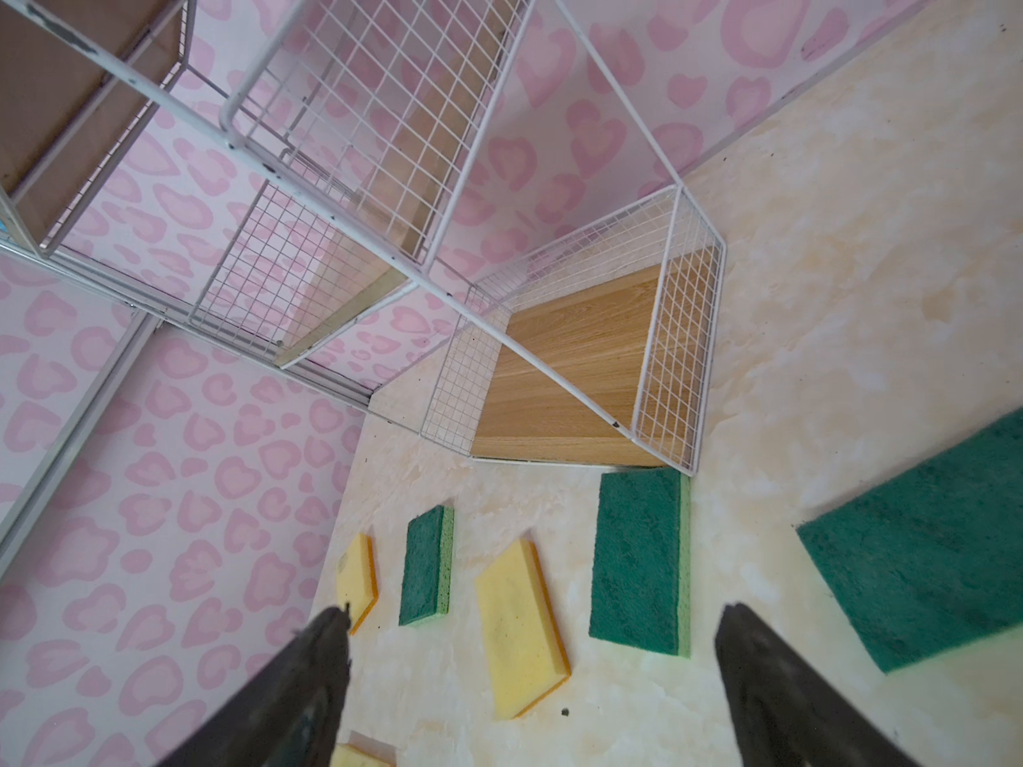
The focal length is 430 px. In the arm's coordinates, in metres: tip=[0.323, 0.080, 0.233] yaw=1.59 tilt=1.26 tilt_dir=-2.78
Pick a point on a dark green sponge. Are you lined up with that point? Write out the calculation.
Dark green sponge: pixel (1005, 531)
Spot straight below the gripper: (844, 683)
Gap right in the image ≈ 0.087 m
Gap up in the image ≈ 0.046 m
Image right, in the arm's axes = (cos(yaw), sin(yaw)) = (cos(1.59), sin(1.59)) = (-0.019, 1.000)
Image up, in the arm's axes = (-sin(yaw), cos(yaw)) = (-1.000, -0.019)
Move = gap right × image right + gap up × image up = 0.087 × (-0.019, 1.000) + 0.046 × (-1.000, -0.019) = (-0.048, 0.086) m
New position = tip + move = (0.323, 0.080) + (-0.048, 0.086) = (0.275, 0.166) m
Distance to move = √((-0.048)² + 0.086²) = 0.098 m
Lined up (within 0.02 m)? 0.098 ≥ 0.02, so no
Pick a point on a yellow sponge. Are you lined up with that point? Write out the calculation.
Yellow sponge: pixel (528, 666)
Spot straight below the gripper: (844, 683)
Gap right in the image ≈ -0.210 m
Gap up in the image ≈ 0.022 m
Image right, in the arm's axes = (cos(yaw), sin(yaw)) = (cos(1.59), sin(1.59)) = (-0.019, 1.000)
Image up, in the arm's axes = (-sin(yaw), cos(yaw)) = (-1.000, -0.019)
Move = gap right × image right + gap up × image up = -0.210 × (-0.019, 1.000) + 0.022 × (-1.000, -0.019) = (-0.018, -0.210) m
New position = tip + move = (0.323, 0.080) + (-0.018, -0.210) = (0.305, -0.130) m
Distance to move = √((-0.018)² + (-0.210)²) = 0.211 m
Lined up (within 0.02 m)? 0.211 ≥ 0.02, so no
